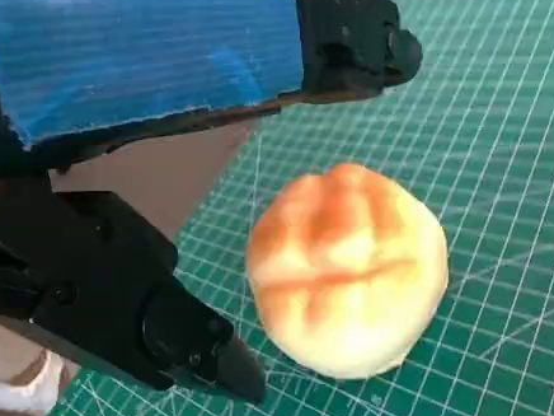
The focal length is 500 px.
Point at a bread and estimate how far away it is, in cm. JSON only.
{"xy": [347, 255], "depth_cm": 16.8}
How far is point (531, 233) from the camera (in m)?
0.193
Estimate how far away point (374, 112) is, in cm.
28.0
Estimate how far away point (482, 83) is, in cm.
25.8
